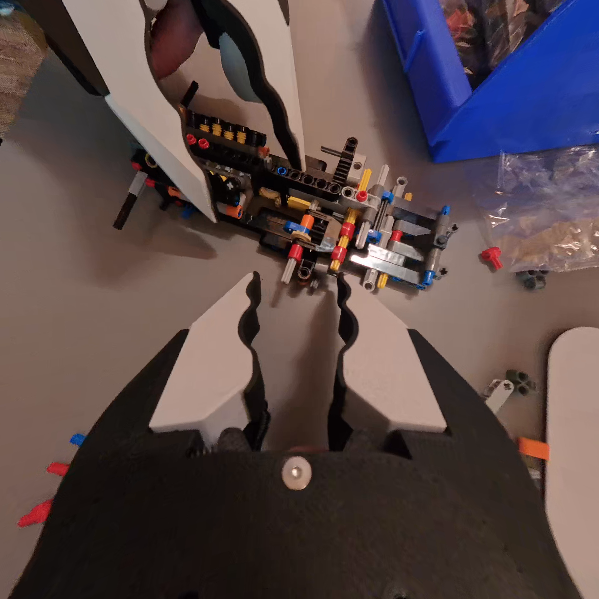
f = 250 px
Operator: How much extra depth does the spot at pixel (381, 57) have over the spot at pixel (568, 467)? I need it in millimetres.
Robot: about 66 mm
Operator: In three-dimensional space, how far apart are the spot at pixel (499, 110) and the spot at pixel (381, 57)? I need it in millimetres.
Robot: about 126 mm
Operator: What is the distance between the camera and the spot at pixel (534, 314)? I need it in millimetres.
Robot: about 168 mm
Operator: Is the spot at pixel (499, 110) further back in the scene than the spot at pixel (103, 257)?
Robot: no
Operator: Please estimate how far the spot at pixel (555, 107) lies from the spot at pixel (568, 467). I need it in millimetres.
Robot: about 209 mm
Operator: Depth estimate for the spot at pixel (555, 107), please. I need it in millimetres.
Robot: about 147 mm
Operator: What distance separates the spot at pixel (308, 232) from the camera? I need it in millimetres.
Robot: about 146 mm
